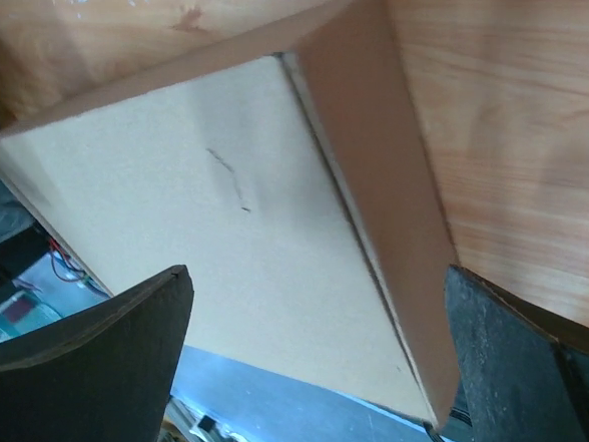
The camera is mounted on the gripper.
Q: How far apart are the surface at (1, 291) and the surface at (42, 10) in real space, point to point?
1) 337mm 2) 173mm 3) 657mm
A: 1) 337mm
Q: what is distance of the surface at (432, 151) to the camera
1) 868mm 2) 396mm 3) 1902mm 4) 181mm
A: 4) 181mm
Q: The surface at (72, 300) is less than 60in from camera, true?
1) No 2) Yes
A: 2) Yes
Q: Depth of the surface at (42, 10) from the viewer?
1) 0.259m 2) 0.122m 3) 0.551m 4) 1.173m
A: 1) 0.259m
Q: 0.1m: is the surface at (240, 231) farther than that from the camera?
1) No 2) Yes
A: 2) Yes
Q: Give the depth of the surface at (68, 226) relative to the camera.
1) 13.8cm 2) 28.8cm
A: 2) 28.8cm
